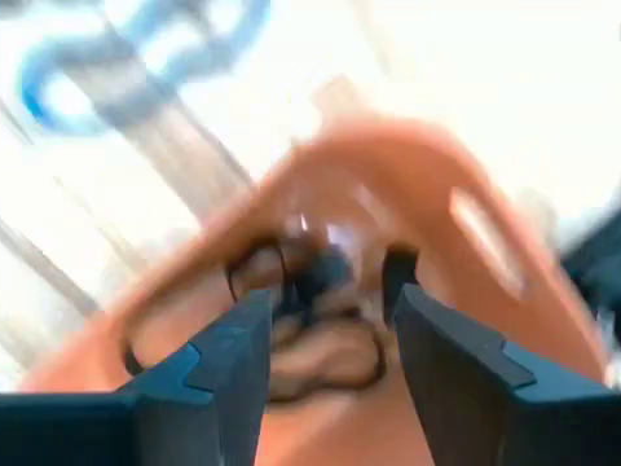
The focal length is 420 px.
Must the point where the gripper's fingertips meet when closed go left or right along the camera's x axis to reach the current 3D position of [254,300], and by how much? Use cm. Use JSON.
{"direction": "left", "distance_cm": 2.0}

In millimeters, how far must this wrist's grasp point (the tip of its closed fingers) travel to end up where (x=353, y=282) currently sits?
174

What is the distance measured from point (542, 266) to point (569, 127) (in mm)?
152

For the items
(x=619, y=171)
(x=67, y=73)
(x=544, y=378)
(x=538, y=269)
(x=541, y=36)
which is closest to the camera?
(x=544, y=378)

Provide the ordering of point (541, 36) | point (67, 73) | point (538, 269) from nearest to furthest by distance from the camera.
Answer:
point (538, 269) → point (67, 73) → point (541, 36)

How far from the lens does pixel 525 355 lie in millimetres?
71

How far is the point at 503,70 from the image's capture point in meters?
0.268

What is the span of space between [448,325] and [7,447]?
0.070m

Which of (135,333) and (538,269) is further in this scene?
(135,333)

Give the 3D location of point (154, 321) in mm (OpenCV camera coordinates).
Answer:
(-104, 59, 277)

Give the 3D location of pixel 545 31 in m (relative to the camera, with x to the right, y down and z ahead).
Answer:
(0.148, -0.127, 0.266)

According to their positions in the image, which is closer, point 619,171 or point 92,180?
point 92,180

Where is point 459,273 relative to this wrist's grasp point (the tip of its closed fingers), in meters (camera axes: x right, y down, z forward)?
(0.086, 0.007, 0.155)

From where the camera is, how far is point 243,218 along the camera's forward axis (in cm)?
26.8

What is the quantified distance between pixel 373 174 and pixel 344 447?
181 millimetres

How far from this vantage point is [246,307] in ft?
0.291

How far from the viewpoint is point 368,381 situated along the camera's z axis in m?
0.293

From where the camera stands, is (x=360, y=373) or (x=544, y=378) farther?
(x=360, y=373)

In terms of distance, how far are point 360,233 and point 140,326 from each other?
6.26 inches

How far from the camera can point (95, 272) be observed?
266mm

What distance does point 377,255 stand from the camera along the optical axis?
281 mm

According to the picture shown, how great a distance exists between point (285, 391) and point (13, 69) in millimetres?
260

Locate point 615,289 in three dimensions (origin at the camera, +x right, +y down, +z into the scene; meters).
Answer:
(0.178, 0.033, 0.247)

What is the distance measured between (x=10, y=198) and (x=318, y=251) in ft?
0.636

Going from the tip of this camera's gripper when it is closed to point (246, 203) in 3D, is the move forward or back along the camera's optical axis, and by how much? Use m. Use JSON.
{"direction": "forward", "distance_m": 0.157}

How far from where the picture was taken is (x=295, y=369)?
0.934ft

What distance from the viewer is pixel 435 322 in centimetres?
8.3
